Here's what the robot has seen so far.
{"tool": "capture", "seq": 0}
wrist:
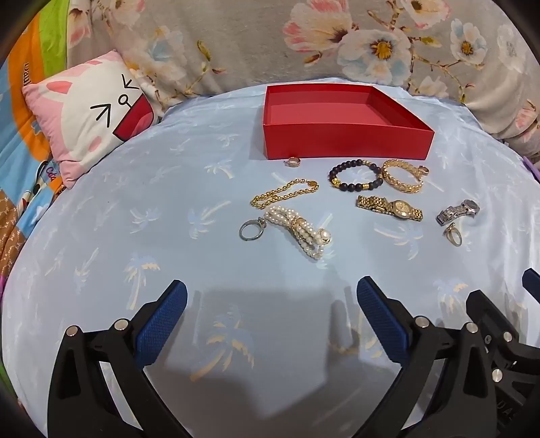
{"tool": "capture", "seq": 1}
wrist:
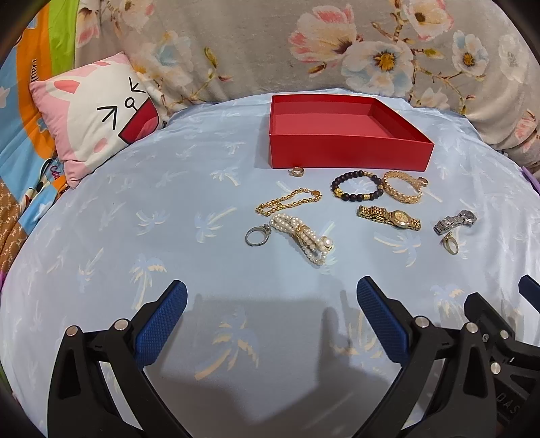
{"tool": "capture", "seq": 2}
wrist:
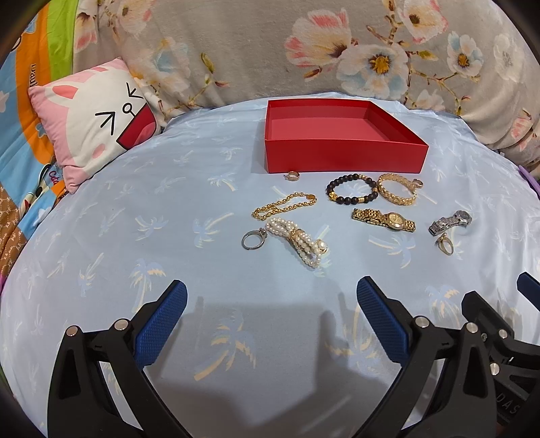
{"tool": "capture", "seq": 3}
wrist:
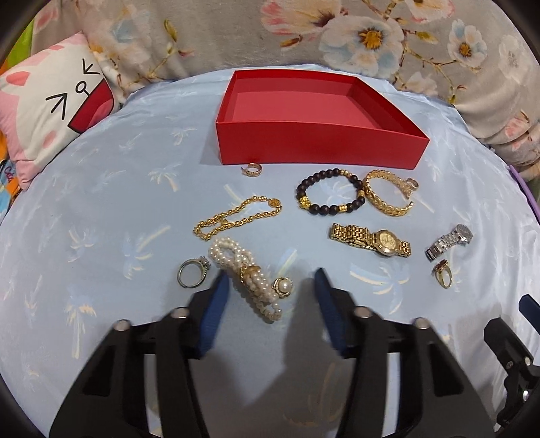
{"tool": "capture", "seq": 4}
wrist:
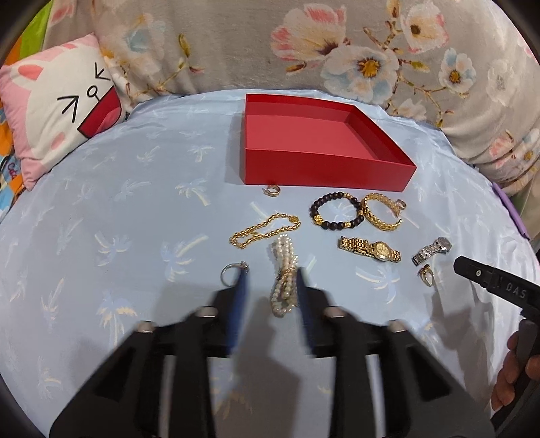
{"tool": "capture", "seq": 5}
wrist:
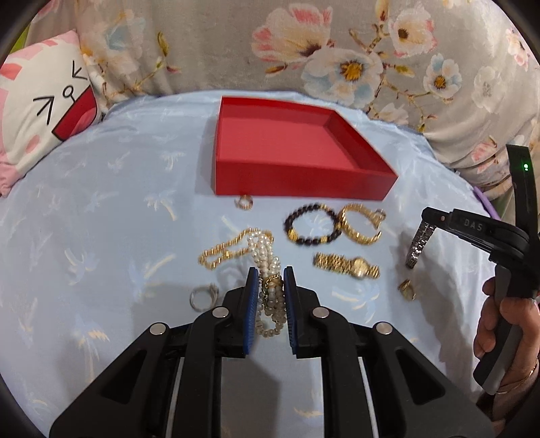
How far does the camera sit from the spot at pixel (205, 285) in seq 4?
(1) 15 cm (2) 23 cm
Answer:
(1) 15 cm
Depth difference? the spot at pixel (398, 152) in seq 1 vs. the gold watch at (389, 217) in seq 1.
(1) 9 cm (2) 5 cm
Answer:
(2) 5 cm
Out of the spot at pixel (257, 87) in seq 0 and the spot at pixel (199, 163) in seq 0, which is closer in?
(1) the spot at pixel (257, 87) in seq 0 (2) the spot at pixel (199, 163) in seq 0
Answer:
(2) the spot at pixel (199, 163) in seq 0
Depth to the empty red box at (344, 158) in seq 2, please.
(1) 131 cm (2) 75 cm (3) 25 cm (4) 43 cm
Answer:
(3) 25 cm
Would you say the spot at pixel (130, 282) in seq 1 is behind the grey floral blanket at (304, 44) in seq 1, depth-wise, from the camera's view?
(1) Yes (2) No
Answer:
(2) No
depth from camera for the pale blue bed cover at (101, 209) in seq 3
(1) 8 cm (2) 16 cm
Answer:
(2) 16 cm
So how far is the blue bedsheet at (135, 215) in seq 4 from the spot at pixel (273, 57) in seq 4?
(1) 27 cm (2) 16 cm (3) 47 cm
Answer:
(3) 47 cm
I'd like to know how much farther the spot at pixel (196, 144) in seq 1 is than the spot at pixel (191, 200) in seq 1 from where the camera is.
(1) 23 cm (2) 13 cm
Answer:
(2) 13 cm
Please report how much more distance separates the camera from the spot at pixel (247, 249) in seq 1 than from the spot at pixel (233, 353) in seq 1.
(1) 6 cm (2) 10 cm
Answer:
(1) 6 cm
